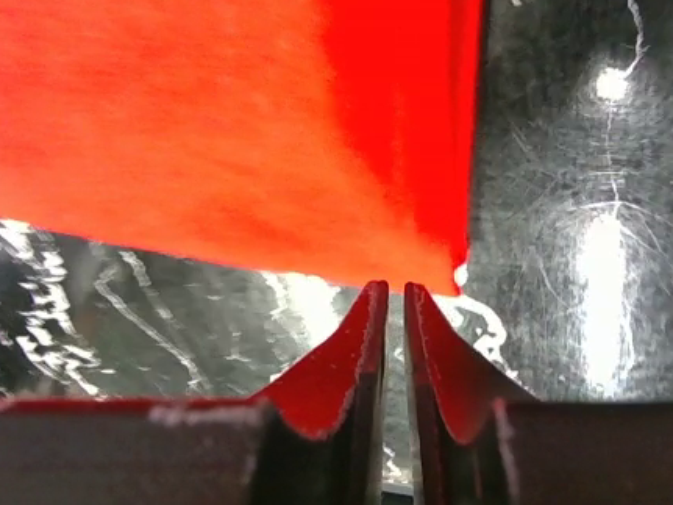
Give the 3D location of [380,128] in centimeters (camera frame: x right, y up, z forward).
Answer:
(1.1, 3.1, 15.3)

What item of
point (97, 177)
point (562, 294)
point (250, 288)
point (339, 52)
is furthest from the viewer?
point (250, 288)

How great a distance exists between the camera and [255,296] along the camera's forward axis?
9.17 inches

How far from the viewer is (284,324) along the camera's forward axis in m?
0.24

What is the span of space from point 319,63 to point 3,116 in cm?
11.3

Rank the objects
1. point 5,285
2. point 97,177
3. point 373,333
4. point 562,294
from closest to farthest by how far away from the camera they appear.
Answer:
point 373,333
point 562,294
point 97,177
point 5,285

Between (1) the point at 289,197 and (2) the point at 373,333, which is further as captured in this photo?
(1) the point at 289,197

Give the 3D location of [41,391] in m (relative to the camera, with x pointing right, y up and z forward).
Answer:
(-0.166, -0.078, 0.369)

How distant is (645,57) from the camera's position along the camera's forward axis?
0.12 meters

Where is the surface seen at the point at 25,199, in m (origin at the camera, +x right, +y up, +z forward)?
(-0.110, 0.019, 0.228)

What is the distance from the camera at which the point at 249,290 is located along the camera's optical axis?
232 millimetres

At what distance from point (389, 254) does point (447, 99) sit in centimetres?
5.6

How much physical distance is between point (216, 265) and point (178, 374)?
94mm

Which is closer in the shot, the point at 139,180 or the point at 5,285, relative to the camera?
the point at 139,180

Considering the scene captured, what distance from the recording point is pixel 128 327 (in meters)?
0.28

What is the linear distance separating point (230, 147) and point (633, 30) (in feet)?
0.36

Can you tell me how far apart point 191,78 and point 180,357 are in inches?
6.19

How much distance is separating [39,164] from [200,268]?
2.48 inches

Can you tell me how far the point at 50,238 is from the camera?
25.1 cm

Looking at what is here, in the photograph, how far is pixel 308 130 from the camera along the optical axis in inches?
6.34

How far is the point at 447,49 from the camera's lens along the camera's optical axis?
13.3 centimetres

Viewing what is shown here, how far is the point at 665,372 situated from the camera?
0.19 meters

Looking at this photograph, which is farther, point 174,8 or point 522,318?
point 522,318
